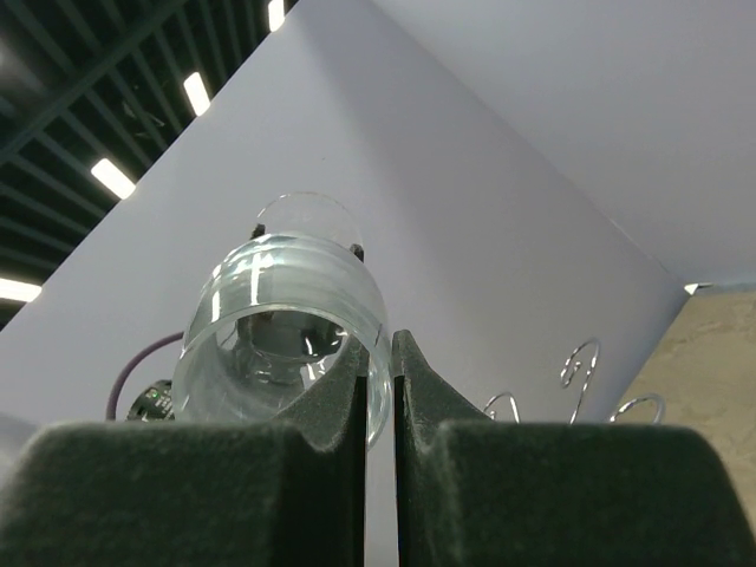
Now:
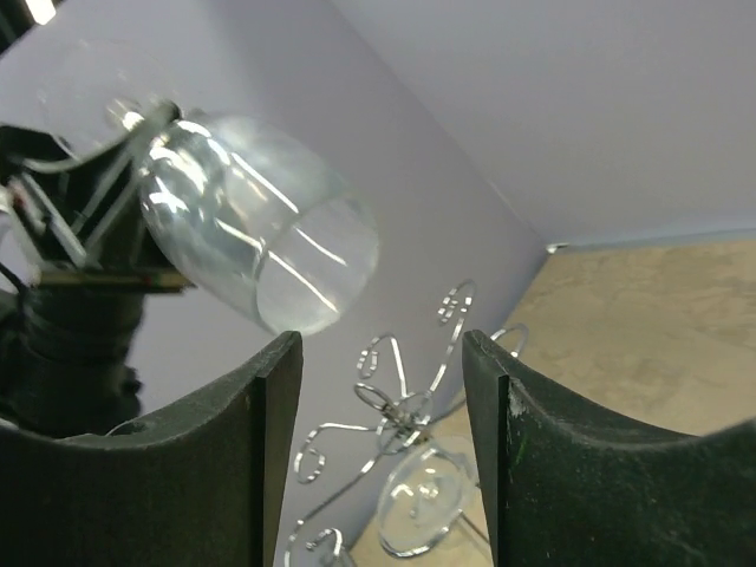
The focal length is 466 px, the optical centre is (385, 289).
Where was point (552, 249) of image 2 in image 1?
[691, 290]
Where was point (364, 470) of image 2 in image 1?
hidden
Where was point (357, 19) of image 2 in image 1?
[465, 75]
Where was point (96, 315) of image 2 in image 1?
moved
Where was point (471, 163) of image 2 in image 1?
[591, 203]
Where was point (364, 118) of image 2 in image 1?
[475, 168]
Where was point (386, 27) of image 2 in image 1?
[495, 79]
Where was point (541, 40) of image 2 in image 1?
[664, 73]
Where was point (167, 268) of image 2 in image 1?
moved
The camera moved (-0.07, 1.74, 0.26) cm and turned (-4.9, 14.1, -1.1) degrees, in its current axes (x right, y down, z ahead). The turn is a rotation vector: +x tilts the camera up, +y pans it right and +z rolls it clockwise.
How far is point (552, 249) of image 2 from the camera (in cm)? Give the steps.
In image 1: (691, 290)
Lens distortion: small
With the camera's turn undone = (691, 290) rotated by (4.9, -14.1, 1.1) degrees = (548, 256)
Disparity in y = 256 - 249 = 7 px, too small to triangulate
Depth by eye: about 100.2 cm
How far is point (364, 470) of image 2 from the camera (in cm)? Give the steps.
In image 1: hidden, so can't triangulate
Depth by eye: about 87.0 cm
